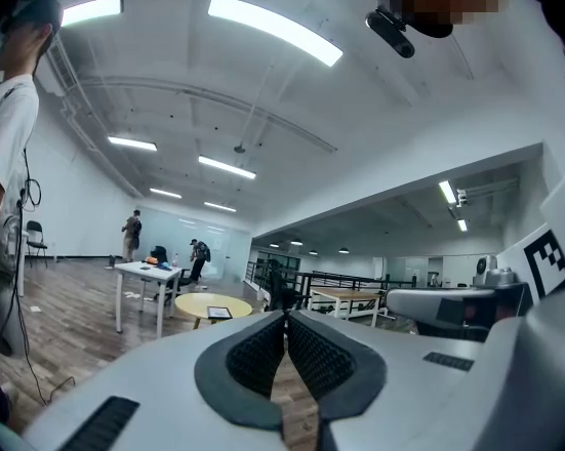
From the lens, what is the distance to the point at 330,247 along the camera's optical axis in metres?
6.22

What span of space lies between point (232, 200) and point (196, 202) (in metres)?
1.53

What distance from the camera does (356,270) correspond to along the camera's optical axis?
6.11 meters

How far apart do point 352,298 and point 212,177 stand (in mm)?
5595

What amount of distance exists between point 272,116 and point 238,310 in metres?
2.78

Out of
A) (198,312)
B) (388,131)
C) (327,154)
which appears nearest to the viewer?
(198,312)

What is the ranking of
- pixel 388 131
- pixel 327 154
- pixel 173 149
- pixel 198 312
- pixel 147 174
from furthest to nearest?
pixel 147 174, pixel 173 149, pixel 327 154, pixel 388 131, pixel 198 312

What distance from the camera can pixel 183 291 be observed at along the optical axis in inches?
127.96

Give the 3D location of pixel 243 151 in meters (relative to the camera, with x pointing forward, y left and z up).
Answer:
(2.510, 0.666, 1.280)

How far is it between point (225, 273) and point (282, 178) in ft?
14.51

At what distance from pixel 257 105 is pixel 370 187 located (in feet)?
7.19

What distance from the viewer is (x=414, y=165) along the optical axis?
141.2cm

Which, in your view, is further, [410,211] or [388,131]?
[410,211]

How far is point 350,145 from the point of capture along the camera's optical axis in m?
2.49

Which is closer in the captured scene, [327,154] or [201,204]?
[327,154]

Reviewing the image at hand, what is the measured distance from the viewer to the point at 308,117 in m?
2.34

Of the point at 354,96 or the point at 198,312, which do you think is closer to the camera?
the point at 198,312

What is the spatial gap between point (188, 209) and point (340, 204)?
19.758 ft

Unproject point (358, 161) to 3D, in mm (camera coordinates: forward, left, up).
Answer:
(2251, -1200, 1036)

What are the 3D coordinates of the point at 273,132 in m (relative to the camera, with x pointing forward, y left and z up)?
(2.989, 0.194, 1.932)

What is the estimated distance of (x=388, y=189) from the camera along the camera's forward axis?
1683 millimetres

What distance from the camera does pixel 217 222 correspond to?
6.34m

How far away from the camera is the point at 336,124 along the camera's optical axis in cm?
236.9
